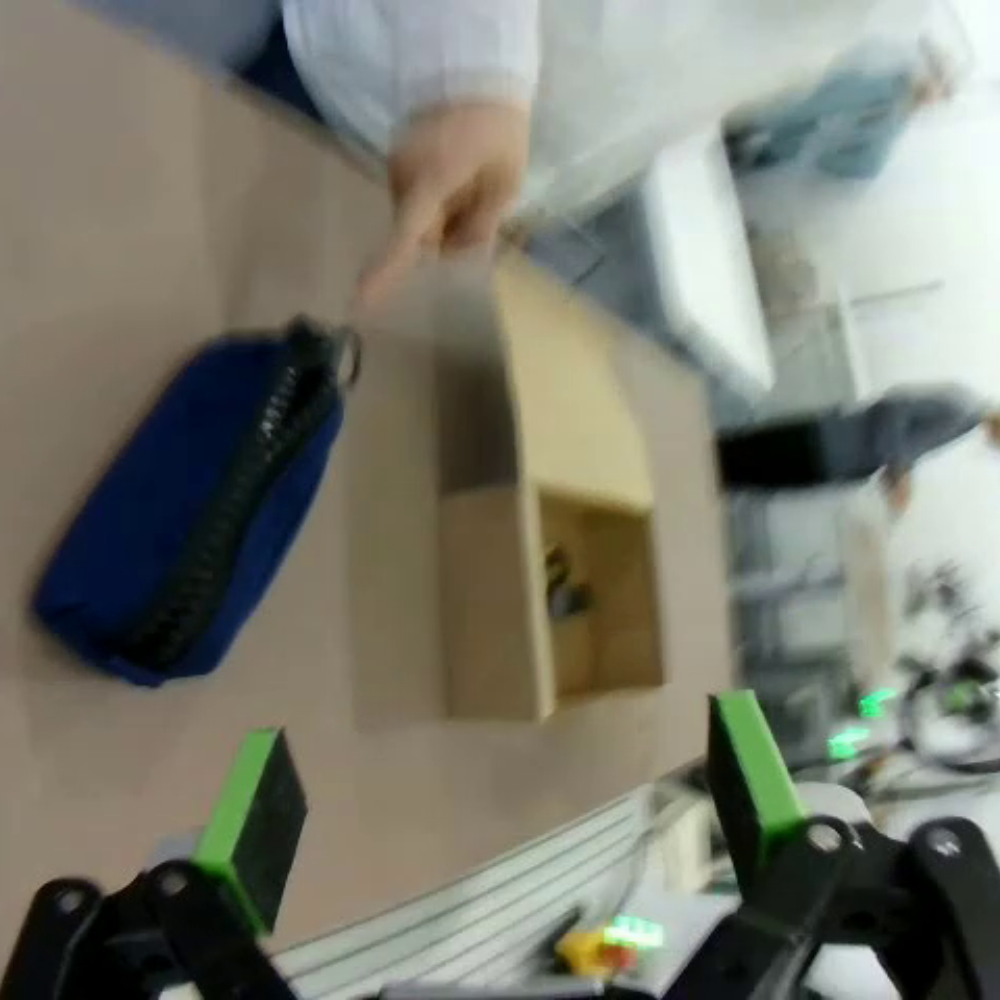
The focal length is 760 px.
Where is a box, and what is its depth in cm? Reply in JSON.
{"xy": [567, 490], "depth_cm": 61.0}
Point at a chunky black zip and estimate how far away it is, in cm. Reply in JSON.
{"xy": [301, 401], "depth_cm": 37.4}
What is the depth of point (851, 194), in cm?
405.1
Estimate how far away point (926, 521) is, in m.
3.75
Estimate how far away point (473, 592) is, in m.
0.57
